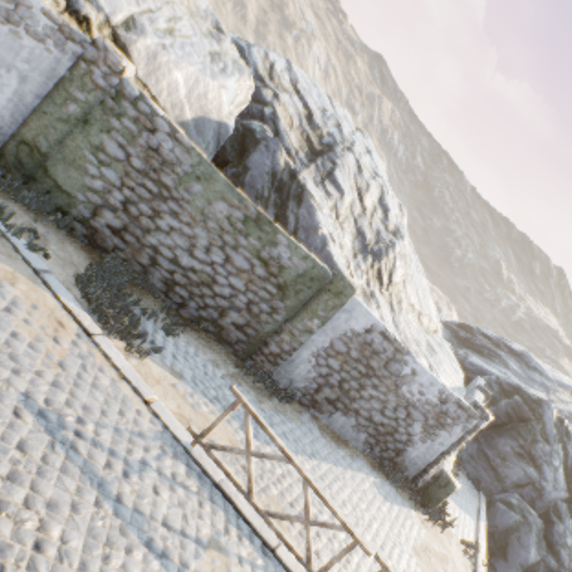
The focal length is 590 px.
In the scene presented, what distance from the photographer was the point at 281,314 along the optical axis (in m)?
14.1

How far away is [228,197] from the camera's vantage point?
13.1 metres

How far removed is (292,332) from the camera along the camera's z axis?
46.3ft

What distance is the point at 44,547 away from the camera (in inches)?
247

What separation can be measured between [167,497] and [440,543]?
9561mm

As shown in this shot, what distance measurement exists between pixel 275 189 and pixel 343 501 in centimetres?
833

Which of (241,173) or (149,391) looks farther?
(241,173)

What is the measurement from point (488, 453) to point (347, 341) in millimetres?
13290

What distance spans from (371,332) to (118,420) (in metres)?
7.21

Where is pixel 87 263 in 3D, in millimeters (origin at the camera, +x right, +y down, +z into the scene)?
(-3719, -331, 12437)

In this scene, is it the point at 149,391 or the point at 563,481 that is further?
the point at 563,481

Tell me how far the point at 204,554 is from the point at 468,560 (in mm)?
10637

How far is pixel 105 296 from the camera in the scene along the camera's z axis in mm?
11286

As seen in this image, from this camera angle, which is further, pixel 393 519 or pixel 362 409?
pixel 362 409

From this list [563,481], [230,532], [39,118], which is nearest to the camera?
[230,532]

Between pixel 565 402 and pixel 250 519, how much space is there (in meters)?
26.0

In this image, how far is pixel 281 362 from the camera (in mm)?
14375

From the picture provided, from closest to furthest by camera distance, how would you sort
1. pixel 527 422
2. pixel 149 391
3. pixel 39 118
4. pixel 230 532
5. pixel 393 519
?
pixel 230 532 < pixel 149 391 < pixel 39 118 < pixel 393 519 < pixel 527 422

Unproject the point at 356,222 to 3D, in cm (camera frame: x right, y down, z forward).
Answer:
(273, -221, 2189)

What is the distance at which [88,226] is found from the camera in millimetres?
13052

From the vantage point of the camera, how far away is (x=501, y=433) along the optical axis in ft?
80.5

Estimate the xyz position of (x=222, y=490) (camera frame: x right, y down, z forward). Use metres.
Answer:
(-0.96, 3.28, 9.28)

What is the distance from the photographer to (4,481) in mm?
6645
